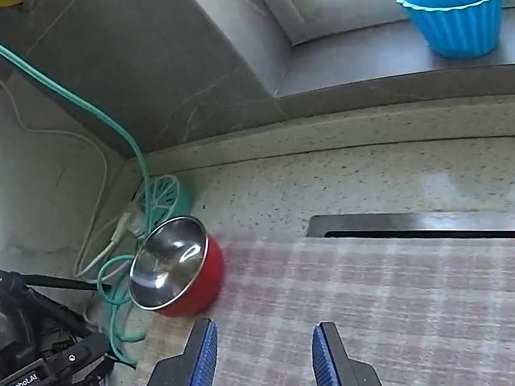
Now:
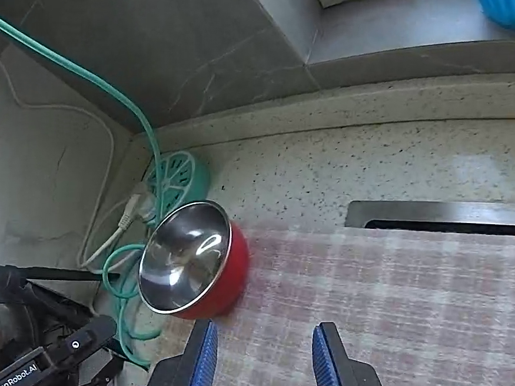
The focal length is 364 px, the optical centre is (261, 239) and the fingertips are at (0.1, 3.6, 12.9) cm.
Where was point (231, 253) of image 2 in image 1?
[207, 259]
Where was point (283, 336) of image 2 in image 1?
[252, 329]
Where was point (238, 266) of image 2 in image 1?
[213, 271]
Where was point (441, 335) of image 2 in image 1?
[382, 322]
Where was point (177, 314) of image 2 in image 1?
[161, 312]
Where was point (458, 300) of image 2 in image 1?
[398, 293]
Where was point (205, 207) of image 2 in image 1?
[187, 222]
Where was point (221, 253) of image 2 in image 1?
[199, 261]
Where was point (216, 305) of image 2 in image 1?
[195, 305]
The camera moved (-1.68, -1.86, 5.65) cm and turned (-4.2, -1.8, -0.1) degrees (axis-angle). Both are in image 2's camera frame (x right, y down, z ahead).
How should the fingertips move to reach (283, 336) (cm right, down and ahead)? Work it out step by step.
In image 1: (252, 329)
Lens distortion: small
Corrected for the turn = (252, 329) rotated by (4.2, 1.8, 0.1) degrees = (263, 301)
Disparity in y = 301 − 336 = -35 px
Pixels from centre = 301 − 239 = 62 px
Depth = (focal length × move down − pixels from centre × move ahead) / disparity = (364 × (-1.86) − 62 × 5.65) / (-35) = (-677.04 − 350.3) / (-35) = -1027.34 / (-35) = 29.4 cm
Right of the camera ≈ 1.9 cm
Down from the camera ≈ 8.1 cm
From the fingertips = (right, down, depth) − fingertips = (1.9, 8.1, 29.4) − (0.1, 3.6, 12.9) = (1.8, 4.5, 16.5) cm
Is that point where the fingertips would close? no
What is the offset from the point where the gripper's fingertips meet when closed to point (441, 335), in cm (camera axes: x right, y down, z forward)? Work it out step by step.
In image 1: (382, 322)
Lens distortion: too large to triangulate
Depth ≈ 22.2 cm
Right of the camera ≈ 12.3 cm
Down from the camera ≈ 6.6 cm
From the fingertips = (right, down, depth) − fingertips = (12.3, 6.6, 22.2) − (0.1, 3.6, 12.9) = (12.2, 3.0, 9.3) cm
Is that point where the fingertips would close? no
